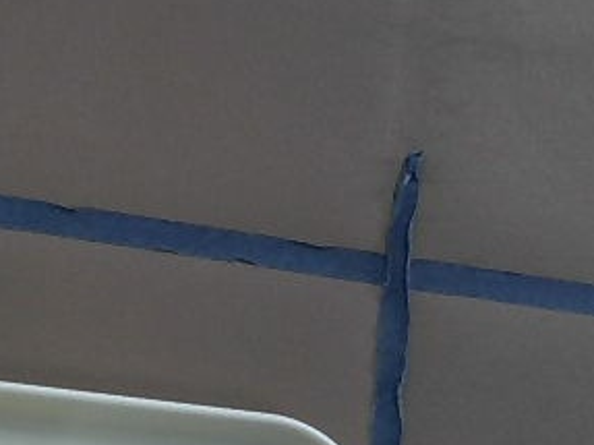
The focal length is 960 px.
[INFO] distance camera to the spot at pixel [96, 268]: 0.277 meters.
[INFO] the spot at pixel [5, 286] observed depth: 0.268 meters.
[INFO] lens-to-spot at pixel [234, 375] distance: 0.278 meters.
